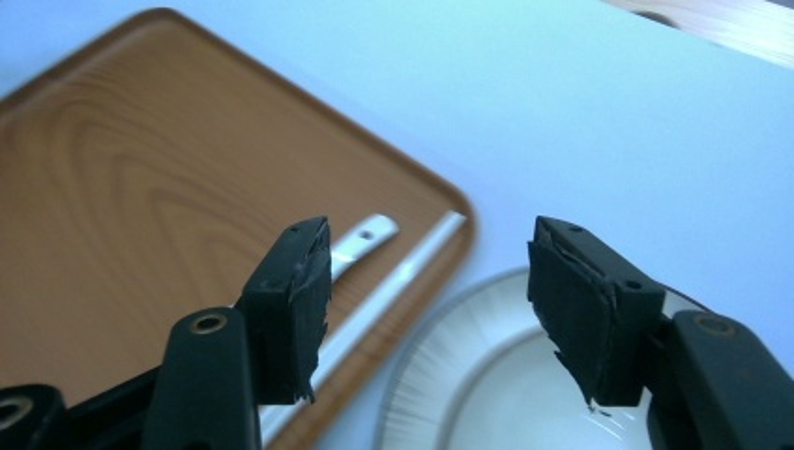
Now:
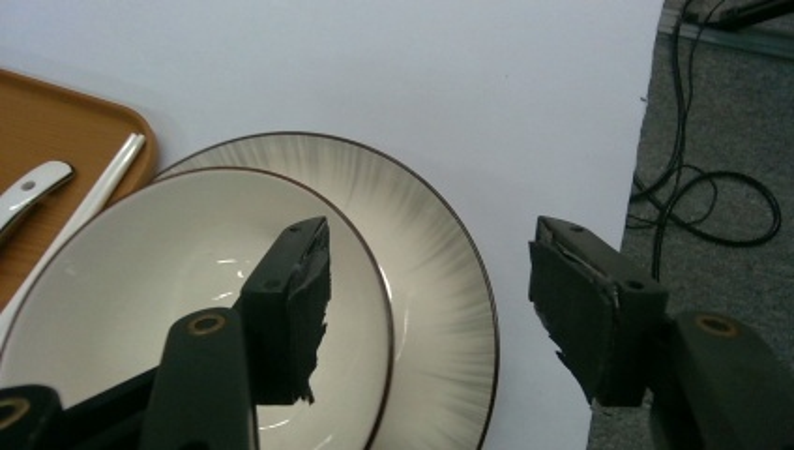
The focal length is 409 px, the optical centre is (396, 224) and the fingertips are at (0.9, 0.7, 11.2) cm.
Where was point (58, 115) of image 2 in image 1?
[390, 173]
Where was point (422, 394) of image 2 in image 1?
out of view
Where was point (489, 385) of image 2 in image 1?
out of view
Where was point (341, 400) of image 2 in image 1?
out of view
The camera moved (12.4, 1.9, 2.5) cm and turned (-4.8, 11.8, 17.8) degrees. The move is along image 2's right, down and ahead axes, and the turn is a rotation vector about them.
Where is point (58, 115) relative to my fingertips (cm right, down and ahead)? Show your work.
In image 1: (390, 173)
Lens distortion: small
Corrected for the turn = (390, 173) rotated by (4.8, -11.8, -17.8) degrees = (283, 154)
Disparity in x = 283 - 58 = 225 px
Pixels from centre = 283 - 396 = -113 px
Depth = (focal length · move right - pixels from centre · move ahead) / disparity = (409 · 12.4 - (-113) · 2.5) / 225 = (5071.6 - (-282.5)) / 225 = 5354.1 / 225 = 23.8 cm
Right of the camera ≈ -19.9 cm
Down from the camera ≈ -6.4 cm
Offset = (right, down, depth) - fingertips = (-19.9, -6.4, 23.8) - (0.9, 0.7, 11.2) = (-20.8, -7.1, 12.6) cm
Would the fingertips close on that exact spot? no
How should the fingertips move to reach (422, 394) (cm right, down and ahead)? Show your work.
In image 1: out of view, so can't triangulate
Depth ≈ 16.7 cm
Right of the camera = (x - centre x) · depth / focal length = (422 - 396) · 16.7 / 409 = 1.1 cm
Down from the camera = (y - centre y) · depth / focal length = (394 - 224) · 16.7 / 409 = 6.9 cm
Offset = (right, down, depth) - fingertips = (1.1, 6.9, 16.7) - (0.9, 0.7, 11.2) = (0.2, 6.2, 5.5) cm
Would the fingertips close on that exact spot? no
